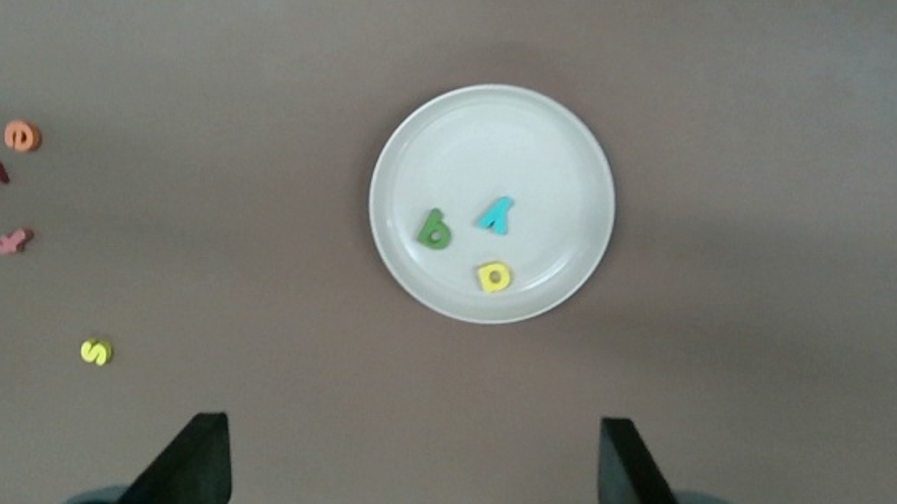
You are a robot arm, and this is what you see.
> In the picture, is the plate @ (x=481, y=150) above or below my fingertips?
above
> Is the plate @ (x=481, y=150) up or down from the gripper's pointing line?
up
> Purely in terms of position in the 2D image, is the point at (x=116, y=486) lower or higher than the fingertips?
lower
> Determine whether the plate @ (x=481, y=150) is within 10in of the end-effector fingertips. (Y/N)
N
